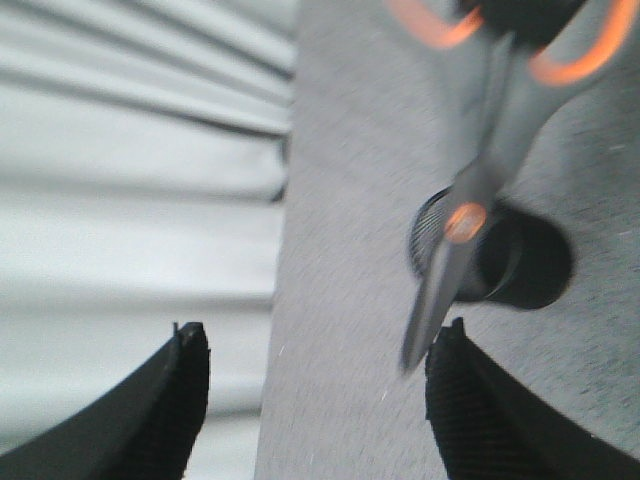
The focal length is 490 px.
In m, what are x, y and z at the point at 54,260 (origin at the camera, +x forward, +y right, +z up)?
(0.479, -0.257, -0.039)

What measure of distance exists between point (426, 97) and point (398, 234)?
149 millimetres

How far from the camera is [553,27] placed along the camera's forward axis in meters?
0.178

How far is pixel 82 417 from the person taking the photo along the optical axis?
0.074 meters

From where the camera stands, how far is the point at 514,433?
7.3cm

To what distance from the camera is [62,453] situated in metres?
0.063

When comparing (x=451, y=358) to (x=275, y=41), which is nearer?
(x=451, y=358)

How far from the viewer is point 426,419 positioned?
17.67 inches

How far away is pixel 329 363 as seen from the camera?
55.0 cm

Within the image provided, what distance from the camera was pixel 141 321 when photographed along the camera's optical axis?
541 mm

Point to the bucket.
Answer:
(500,256)

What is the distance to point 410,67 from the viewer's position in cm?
55.2

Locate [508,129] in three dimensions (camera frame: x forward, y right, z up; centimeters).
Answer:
(19.3, 7.3, 3.5)

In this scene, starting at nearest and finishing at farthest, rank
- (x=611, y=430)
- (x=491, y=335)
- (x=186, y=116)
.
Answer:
1. (x=611, y=430)
2. (x=491, y=335)
3. (x=186, y=116)

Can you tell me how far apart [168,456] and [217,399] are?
54.2cm

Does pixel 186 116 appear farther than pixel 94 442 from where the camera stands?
Yes

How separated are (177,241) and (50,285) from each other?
5.12 inches

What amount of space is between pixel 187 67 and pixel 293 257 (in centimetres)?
27.0
